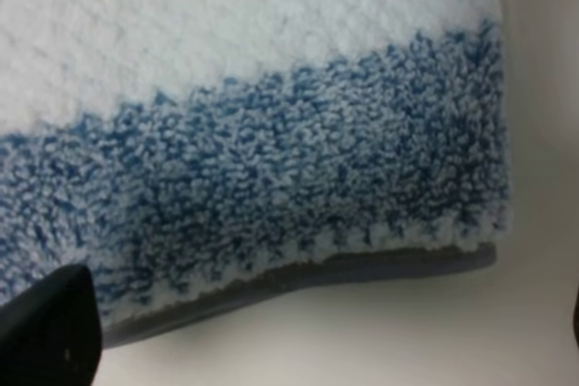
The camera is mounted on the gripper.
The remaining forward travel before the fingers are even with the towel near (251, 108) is 36 mm.
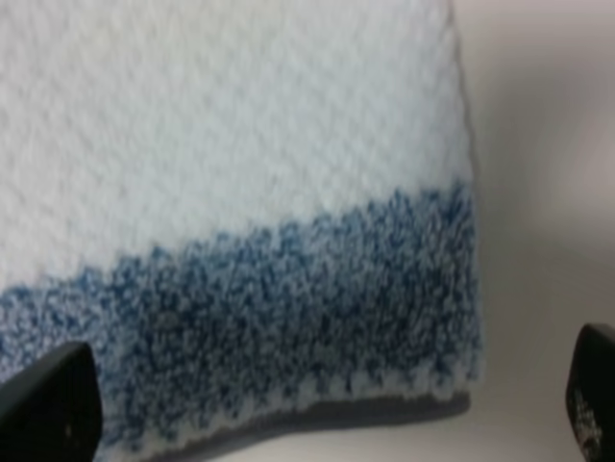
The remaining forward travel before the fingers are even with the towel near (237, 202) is 44 mm.
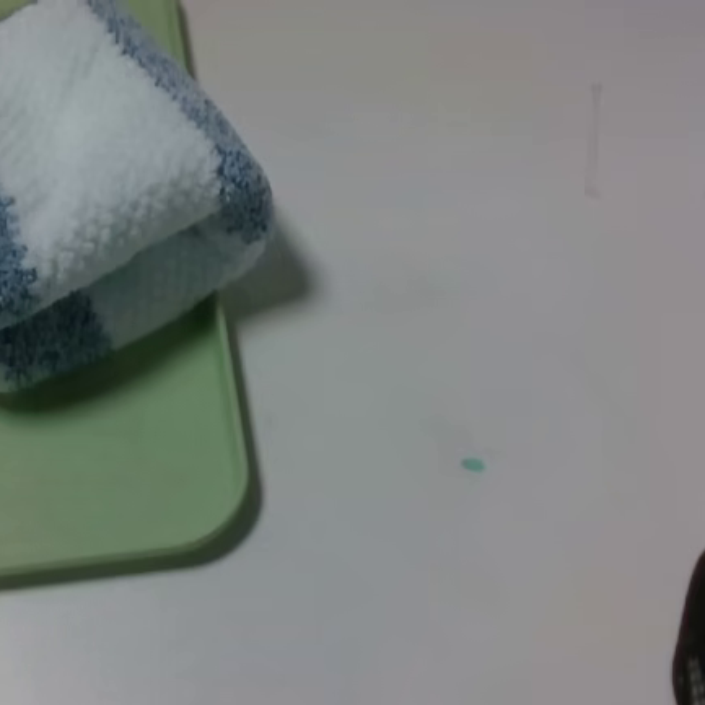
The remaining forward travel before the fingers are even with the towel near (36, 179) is 306 mm.
